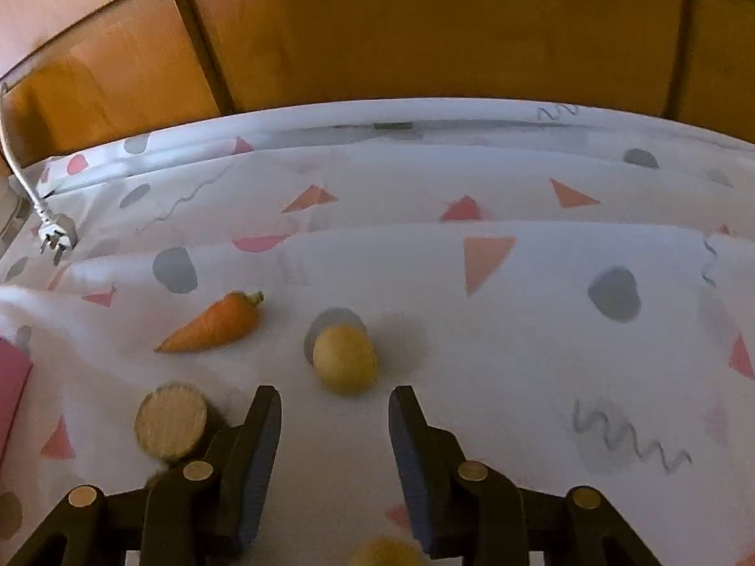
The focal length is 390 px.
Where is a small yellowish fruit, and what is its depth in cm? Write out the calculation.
Pixel: (343, 352)
Edges: (345, 324), (345, 393)
Size in the image = 393 − 324 = 69 px
True size ≈ 2.8 cm
Depth = focal length × true size ÷ size in the image = 390 × 2.8 ÷ 69 = 15.8 cm
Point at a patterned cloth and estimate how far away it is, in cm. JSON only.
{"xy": [616, 299], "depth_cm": 14.9}
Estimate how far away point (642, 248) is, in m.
0.143
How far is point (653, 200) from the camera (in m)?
0.176
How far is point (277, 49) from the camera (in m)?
0.252
